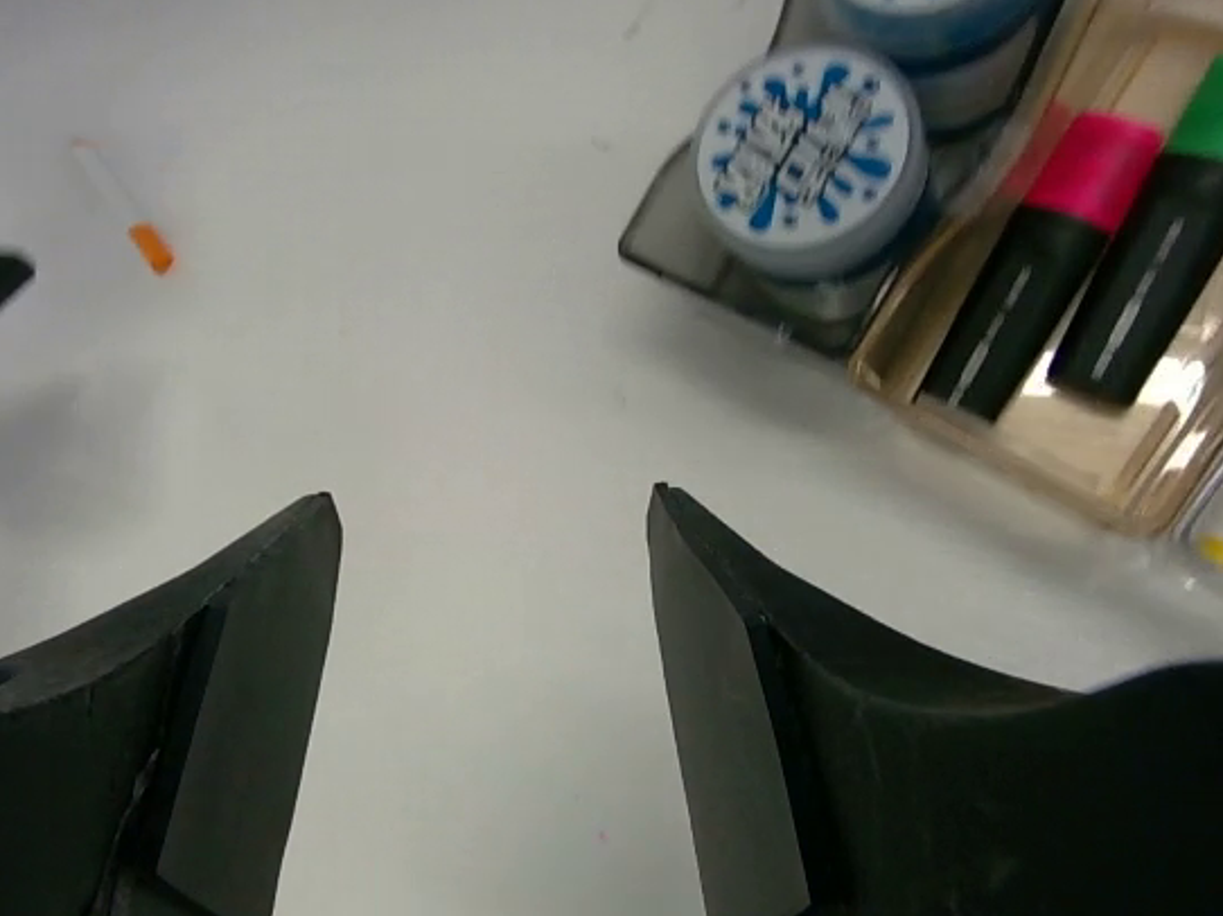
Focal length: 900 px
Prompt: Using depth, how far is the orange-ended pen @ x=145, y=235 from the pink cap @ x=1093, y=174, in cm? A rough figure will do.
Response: ~43 cm

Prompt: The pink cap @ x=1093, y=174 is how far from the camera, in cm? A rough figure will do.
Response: 26 cm or so.

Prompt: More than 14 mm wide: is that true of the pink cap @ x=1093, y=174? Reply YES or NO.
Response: YES.

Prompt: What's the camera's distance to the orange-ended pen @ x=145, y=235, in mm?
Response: Estimated at 476 mm.

